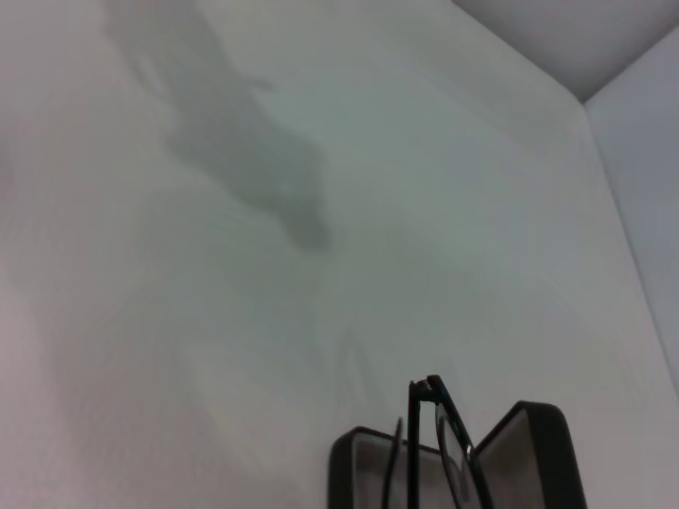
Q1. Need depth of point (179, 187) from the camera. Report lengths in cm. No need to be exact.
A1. about 29 centimetres

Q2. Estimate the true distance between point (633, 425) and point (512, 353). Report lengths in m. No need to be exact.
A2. about 0.12 metres

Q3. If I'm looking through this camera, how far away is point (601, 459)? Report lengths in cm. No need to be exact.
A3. about 40 centimetres

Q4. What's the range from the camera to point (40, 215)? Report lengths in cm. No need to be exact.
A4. about 25 centimetres

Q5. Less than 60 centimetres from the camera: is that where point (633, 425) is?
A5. yes

